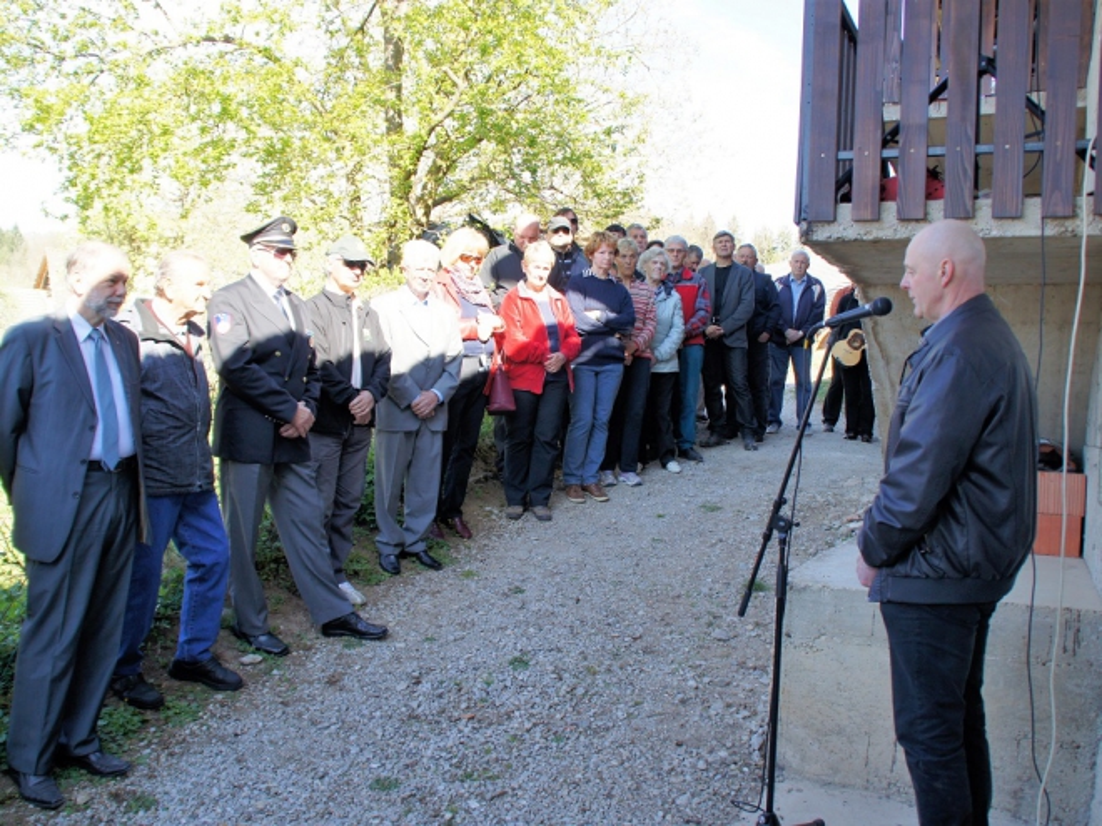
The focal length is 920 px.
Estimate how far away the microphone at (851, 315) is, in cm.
315.4
